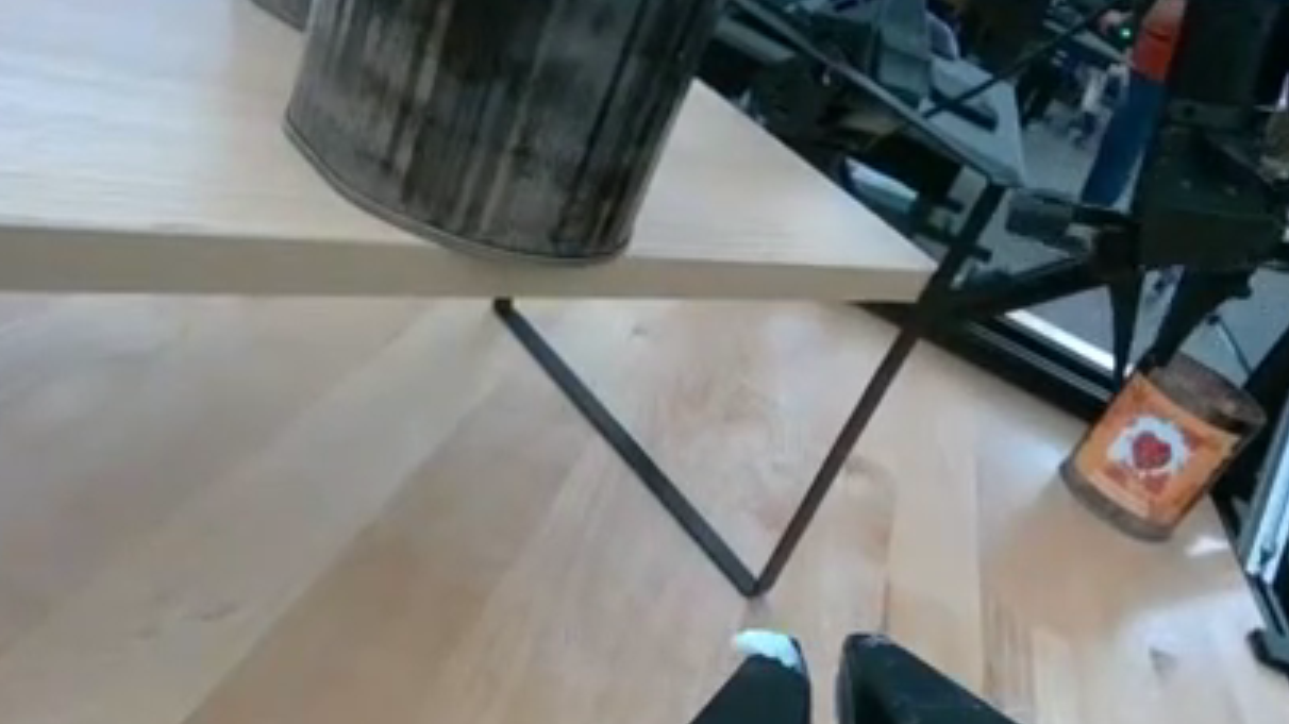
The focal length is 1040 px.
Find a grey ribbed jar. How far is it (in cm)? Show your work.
Position in the image: (508, 23)
Edge pixels: (313, 12), (684, 94)
Apparent size = √((684 − 313)² + (94 − 12)²) = 380 px
True size ≈ 7.2 cm
Depth = focal length × true size / apparent size = 1040 × 7.2 / 380 = 19.7 cm
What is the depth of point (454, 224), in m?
0.20
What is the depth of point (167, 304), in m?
0.39
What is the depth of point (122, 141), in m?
0.18
